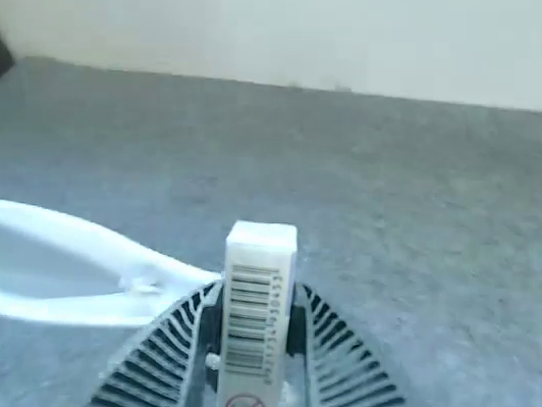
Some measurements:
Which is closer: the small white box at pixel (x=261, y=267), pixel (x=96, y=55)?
small white box at pixel (x=261, y=267)
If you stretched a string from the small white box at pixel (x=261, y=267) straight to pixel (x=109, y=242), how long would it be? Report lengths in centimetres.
8.8
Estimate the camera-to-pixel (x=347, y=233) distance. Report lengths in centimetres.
37.5
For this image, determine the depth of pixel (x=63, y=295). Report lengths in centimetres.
18.2
